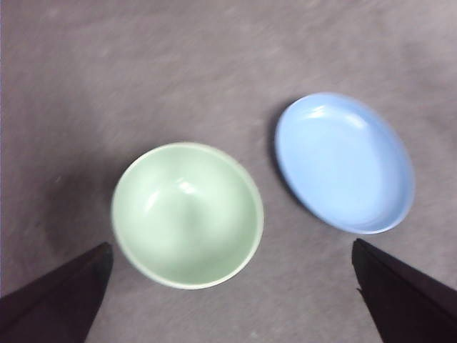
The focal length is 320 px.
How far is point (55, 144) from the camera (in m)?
0.334
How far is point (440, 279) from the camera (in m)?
0.421
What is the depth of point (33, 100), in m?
0.345
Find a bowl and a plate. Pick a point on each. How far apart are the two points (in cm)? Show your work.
Bowl: pixel (187, 215), depth ~ 34.3 cm
Plate: pixel (344, 163), depth ~ 44.2 cm
Gap in the image plane ~ 20.8 cm
Depth gap = 44.2 - 34.3 = 9.9 cm
Straight-line distance = sqrt(gap in the image plane**2 + depth gap**2) = sqrt(20.8**2 + 9.9**2) = 23.0 cm
